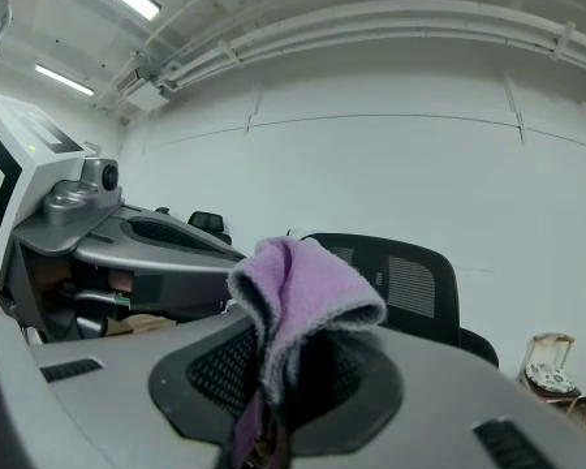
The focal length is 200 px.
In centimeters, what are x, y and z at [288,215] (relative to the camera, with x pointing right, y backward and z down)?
(-3.6, -154.9, -14.9)

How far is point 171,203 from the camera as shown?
2193 mm

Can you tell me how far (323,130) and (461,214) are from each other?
1.198m

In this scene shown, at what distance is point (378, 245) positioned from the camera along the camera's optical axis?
344 mm

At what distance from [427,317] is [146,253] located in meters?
0.337

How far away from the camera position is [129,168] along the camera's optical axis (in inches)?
114.43

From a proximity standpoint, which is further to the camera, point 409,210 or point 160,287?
point 409,210

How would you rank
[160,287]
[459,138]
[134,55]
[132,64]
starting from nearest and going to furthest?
[160,287]
[459,138]
[134,55]
[132,64]

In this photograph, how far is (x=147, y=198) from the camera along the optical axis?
246.6 cm

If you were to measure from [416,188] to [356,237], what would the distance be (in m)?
1.124

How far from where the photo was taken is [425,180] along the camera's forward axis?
1.163m

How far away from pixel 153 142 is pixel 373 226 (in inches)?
136.99

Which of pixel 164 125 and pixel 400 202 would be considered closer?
pixel 400 202

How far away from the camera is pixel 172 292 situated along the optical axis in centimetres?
9.2

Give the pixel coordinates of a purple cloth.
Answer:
(298, 298)

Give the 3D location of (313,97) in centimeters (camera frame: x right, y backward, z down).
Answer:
(19.4, -153.9, -124.8)

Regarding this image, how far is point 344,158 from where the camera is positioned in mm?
1397

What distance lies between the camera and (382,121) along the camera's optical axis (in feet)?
4.241
